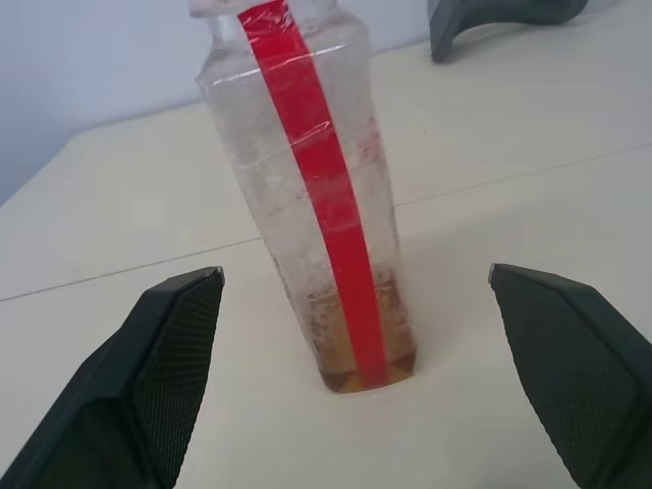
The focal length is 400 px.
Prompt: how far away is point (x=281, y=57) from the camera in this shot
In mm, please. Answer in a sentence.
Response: The distance from the camera to point (x=281, y=57) is 100 mm.

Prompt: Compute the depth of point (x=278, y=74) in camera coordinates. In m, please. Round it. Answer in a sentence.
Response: Measured from the camera, point (x=278, y=74) is 0.10 m away.

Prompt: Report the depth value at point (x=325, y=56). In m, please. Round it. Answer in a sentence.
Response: From where the picture was taken, point (x=325, y=56) is about 0.10 m away.

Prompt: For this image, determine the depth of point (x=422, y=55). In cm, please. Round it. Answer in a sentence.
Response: The distance from the camera to point (x=422, y=55) is 48 cm.

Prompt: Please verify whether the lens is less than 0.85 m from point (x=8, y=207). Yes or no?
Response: yes

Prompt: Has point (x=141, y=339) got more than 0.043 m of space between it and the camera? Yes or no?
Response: yes

